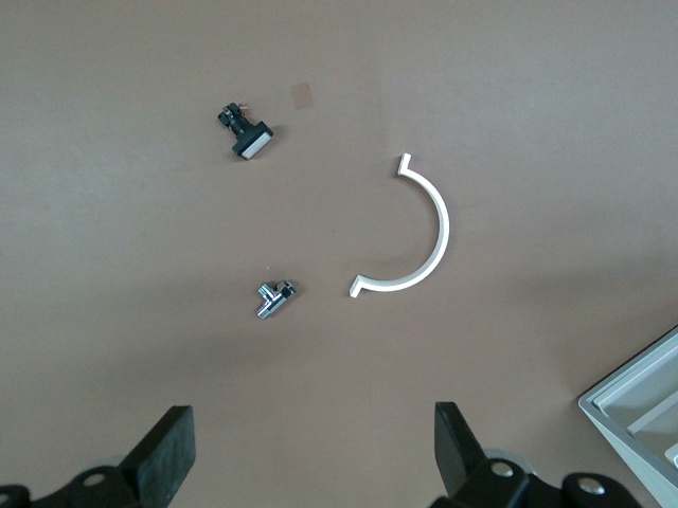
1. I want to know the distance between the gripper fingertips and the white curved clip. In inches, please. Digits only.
14.8
